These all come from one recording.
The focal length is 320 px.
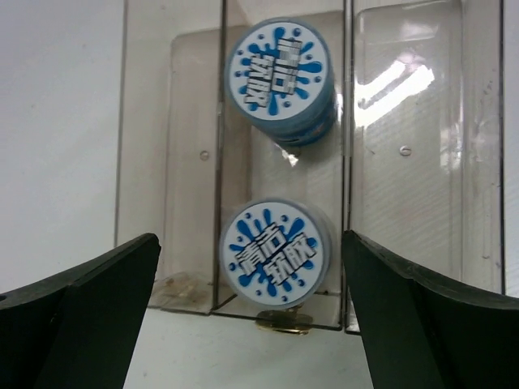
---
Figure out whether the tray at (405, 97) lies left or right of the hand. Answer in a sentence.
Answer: From the hand's current position, the tray at (405, 97) is to the right.
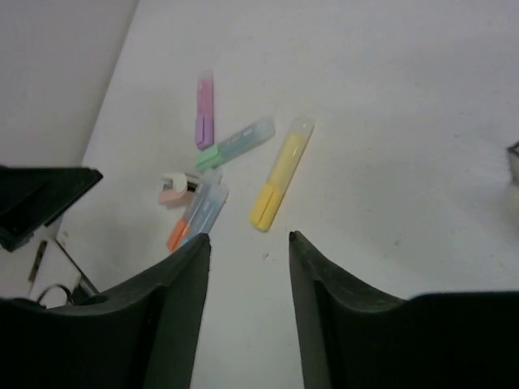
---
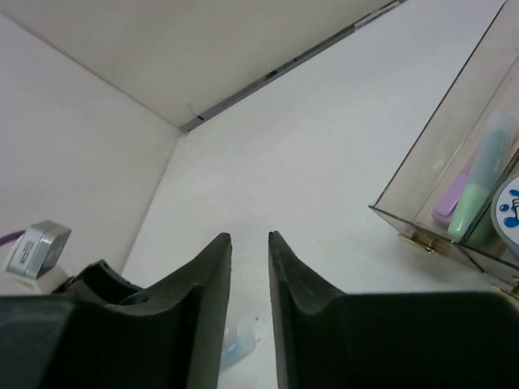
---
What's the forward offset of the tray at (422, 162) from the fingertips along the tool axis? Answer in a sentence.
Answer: The forward offset of the tray at (422, 162) from the gripper's fingertips along the gripper's axis is 129 millimetres.
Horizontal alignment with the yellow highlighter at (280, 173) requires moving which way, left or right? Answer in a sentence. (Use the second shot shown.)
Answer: In the photo, the yellow highlighter at (280, 173) is found to the right of the gripper.
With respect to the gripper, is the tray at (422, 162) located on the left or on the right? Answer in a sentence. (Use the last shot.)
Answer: The side of the gripper that the tray at (422, 162) is on is the right.
